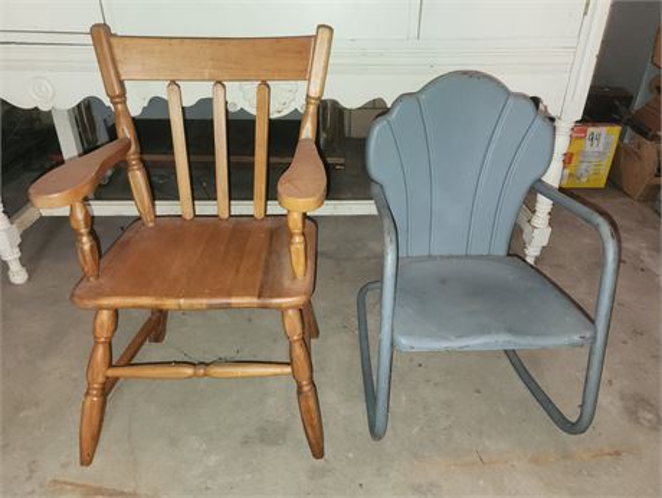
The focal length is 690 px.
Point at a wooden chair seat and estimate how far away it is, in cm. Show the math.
Pixel: (202, 265)
Edges: (75, 288), (314, 256)
Size in pixels = √((314 − 75)² + (288 − 256)²) = 241 px
True size ≈ 32.6 cm
Depth = focal length × true size ÷ size in pixels = 690 × 32.6 ÷ 241 = 93.3 cm
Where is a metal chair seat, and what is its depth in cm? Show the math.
Pixel: (482, 307)
Edges: (396, 298), (590, 320)
Size in pixels = √((590 − 396)² + (320 − 298)²) = 195 px
True size ≈ 26.5 cm
Depth = focal length × true size ÷ size in pixels = 690 × 26.5 ÷ 195 = 93.8 cm
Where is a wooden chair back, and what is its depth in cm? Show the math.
Pixel: (218, 74)
Edges: (114, 108), (324, 79)
Size in pixels = √((324 − 114)² + (108 − 79)²) = 212 px
True size ≈ 29.9 cm
Depth = focal length × true size ÷ size in pixels = 690 × 29.9 ÷ 212 = 97.3 cm
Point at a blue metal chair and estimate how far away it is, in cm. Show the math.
Pixel: (466, 239)
Edges: (438, 78), (559, 426)
Size in pixels = √((559 − 438)² + (426 − 78)²) = 368 px
True size ≈ 53.3 cm
Depth = focal length × true size ÷ size in pixels = 690 × 53.3 ÷ 368 = 99.9 cm
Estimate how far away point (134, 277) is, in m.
0.91
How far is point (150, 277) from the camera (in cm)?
91.4
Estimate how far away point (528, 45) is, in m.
1.14
